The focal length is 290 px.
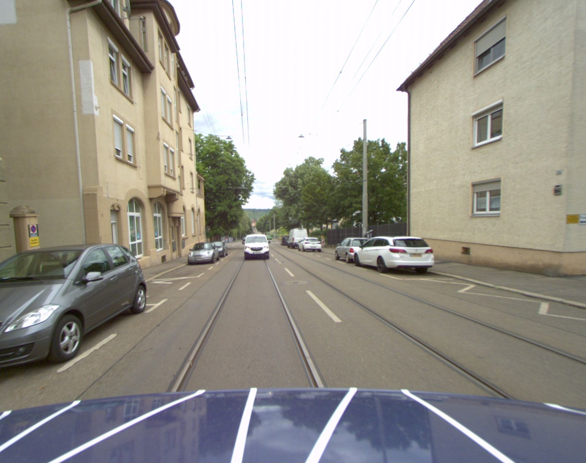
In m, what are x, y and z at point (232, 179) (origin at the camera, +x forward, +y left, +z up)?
(40.23, 8.69, 7.14)

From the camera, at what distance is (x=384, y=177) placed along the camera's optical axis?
36.6 meters

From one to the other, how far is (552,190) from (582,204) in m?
0.76

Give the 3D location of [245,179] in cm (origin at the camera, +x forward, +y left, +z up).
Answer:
(3965, 675, 703)

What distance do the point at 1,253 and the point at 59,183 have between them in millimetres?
5417

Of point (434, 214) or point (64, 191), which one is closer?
point (64, 191)

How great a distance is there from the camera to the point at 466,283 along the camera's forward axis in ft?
33.6

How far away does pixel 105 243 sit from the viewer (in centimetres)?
1096

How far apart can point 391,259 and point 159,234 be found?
14.6 m

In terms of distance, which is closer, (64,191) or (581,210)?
(581,210)

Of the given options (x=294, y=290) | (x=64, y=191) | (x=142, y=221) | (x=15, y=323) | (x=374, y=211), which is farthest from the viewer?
(x=374, y=211)

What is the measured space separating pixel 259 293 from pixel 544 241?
8.90m

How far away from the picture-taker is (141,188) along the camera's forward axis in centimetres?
1509

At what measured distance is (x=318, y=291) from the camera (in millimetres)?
8805

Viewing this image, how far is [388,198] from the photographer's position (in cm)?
3761

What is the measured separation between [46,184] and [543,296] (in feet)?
53.3

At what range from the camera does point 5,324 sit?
9.98 ft

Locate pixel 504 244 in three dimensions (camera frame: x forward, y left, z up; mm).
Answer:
(11661, -7384, -502)

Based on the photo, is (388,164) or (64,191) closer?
(64,191)

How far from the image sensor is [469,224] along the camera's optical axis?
1345cm

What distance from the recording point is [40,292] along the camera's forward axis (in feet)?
11.9

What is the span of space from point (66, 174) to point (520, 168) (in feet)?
53.3

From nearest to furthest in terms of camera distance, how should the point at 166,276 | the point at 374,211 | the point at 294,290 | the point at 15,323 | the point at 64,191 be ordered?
the point at 15,323
the point at 294,290
the point at 64,191
the point at 166,276
the point at 374,211
